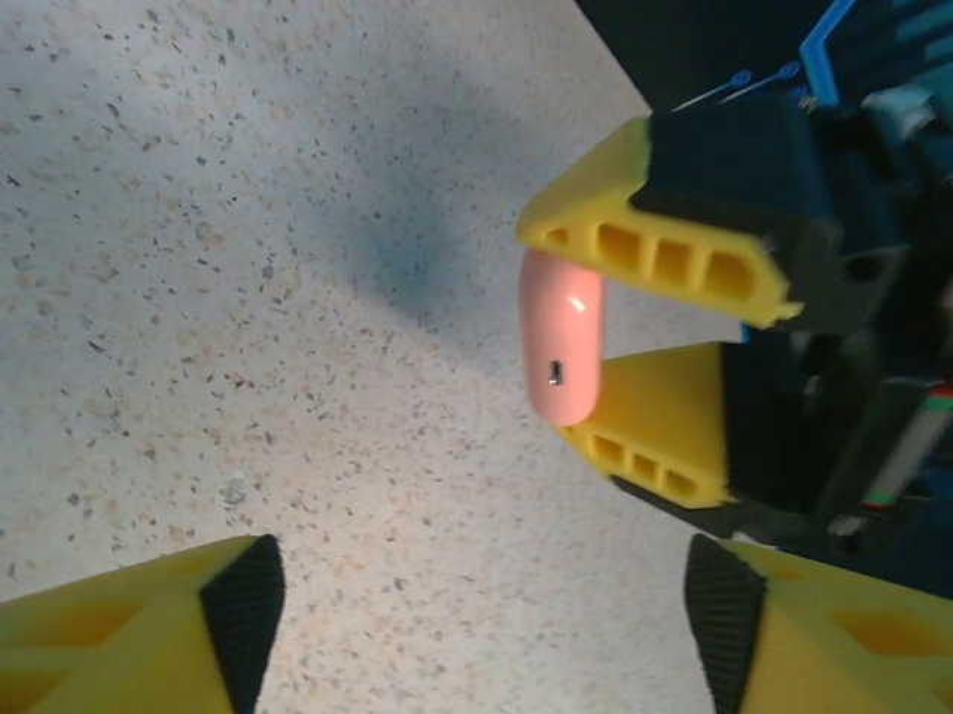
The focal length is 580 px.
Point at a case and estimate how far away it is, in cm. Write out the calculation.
Pixel: (562, 339)
Edge pixels: (522, 337), (603, 339)
Apparent span = sqrt((603 - 522)^2 + (339 - 337)^2) = 81 px
Actual span ≈ 2.1 cm
Depth = focal length * actual span / apparent span = 580 * 2.1 / 81 = 15.0 cm
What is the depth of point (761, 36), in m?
0.516
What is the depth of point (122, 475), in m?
0.144
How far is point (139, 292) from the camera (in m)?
0.157
